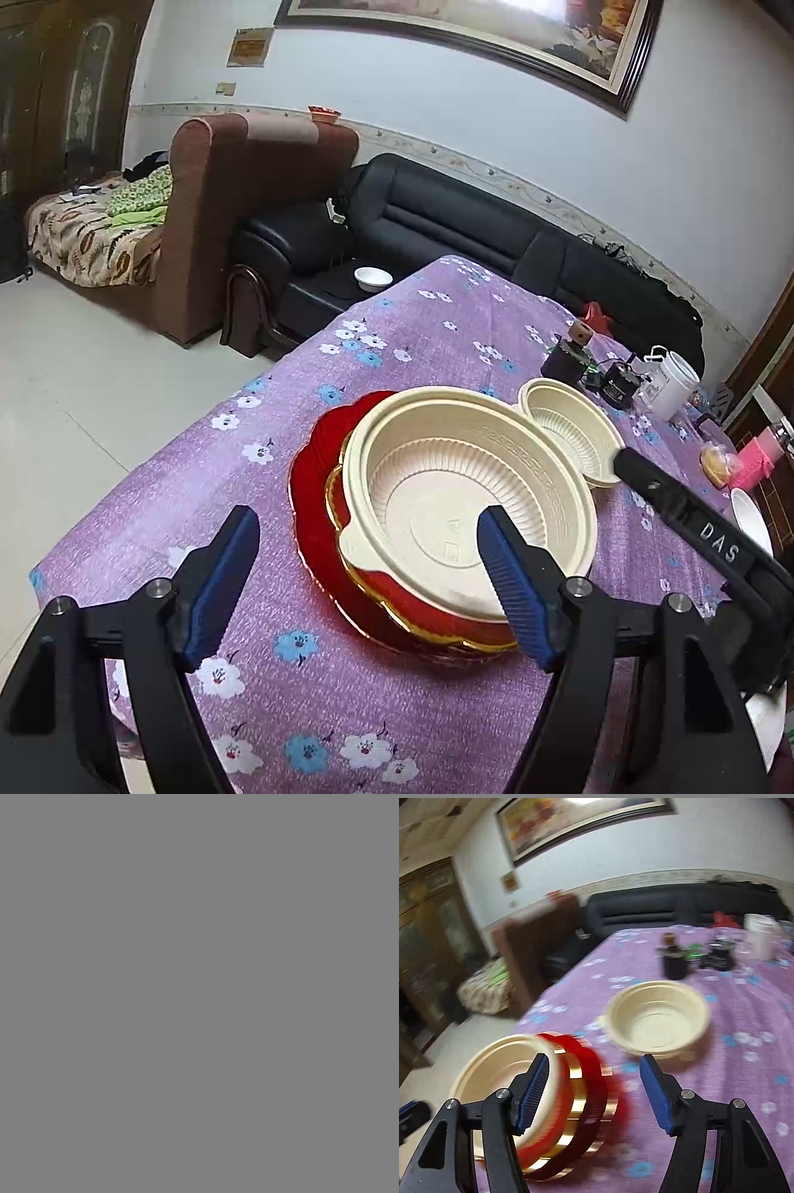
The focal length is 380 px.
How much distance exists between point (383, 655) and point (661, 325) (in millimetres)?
1755

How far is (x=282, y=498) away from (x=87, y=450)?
113.4 centimetres

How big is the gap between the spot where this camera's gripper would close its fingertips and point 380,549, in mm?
24

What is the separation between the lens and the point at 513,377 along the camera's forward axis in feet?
1.53

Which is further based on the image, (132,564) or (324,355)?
(324,355)

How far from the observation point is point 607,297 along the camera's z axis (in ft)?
4.58

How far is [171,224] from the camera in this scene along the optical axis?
40.62 inches

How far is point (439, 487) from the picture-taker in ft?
0.72

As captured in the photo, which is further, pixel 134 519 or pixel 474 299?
pixel 474 299

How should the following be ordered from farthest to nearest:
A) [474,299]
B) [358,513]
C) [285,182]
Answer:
[285,182] → [474,299] → [358,513]

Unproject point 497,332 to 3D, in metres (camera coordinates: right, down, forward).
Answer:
(0.156, -0.100, 0.557)

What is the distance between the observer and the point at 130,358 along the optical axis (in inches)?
48.02

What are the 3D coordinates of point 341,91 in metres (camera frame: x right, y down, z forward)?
(-0.249, -1.601, 1.464)

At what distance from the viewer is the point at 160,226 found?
121.1 cm

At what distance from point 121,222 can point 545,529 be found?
73.49 inches

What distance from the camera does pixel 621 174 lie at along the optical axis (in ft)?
4.21

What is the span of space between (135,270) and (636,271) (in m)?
2.15

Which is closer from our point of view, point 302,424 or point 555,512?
point 555,512

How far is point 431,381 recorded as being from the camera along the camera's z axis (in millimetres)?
398

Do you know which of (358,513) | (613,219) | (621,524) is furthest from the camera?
(613,219)

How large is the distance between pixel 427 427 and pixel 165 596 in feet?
0.58

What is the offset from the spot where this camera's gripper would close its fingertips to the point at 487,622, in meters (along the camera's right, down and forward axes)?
(0.051, 0.057, 0.010)

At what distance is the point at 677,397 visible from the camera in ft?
1.77

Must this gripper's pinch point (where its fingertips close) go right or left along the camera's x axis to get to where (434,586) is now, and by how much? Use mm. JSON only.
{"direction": "right", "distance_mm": 26}

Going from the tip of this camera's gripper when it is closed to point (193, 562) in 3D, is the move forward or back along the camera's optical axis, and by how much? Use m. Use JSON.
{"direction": "back", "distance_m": 0.052}

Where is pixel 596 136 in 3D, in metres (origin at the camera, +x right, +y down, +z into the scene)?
(0.942, -1.194, 1.232)

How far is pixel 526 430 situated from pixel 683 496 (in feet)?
0.38
